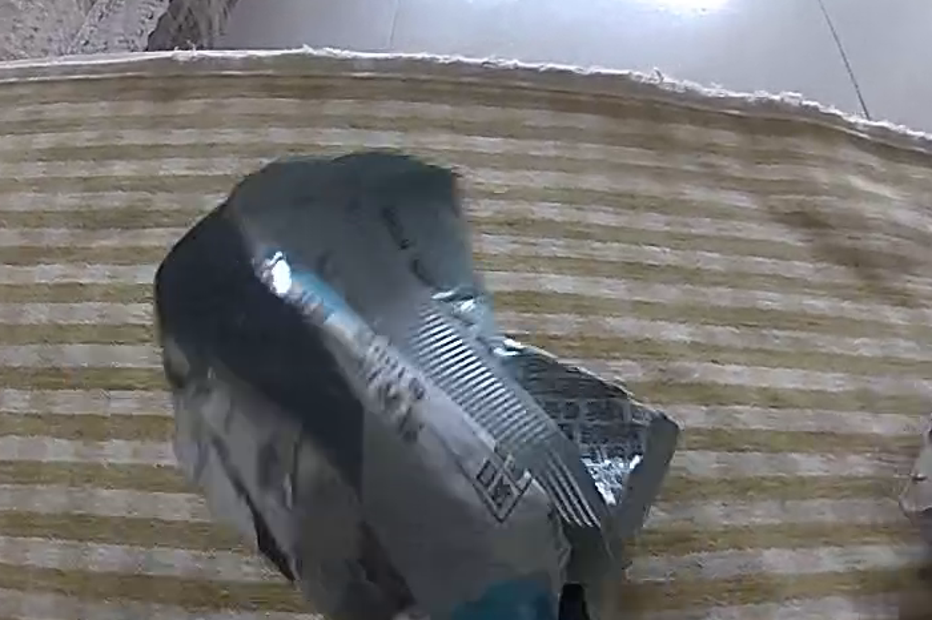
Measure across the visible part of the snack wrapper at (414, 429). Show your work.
Physical size ≈ 4.0 cm
Endpoints: (273, 562), (510, 340)
Size in pixels = √((510 - 273)² + (562 - 340)²) = 325 px
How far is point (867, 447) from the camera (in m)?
0.160
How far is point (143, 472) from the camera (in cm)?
13.7
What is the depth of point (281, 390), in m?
0.084
